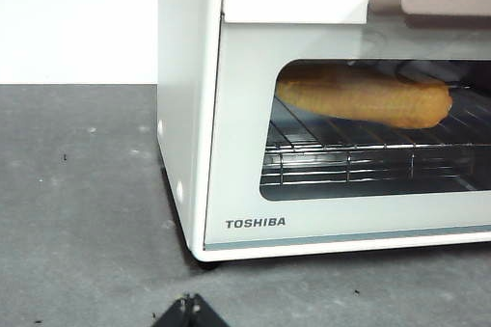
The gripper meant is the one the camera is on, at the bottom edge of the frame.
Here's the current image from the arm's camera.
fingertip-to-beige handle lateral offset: Right 10 centimeters
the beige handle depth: 20 centimeters
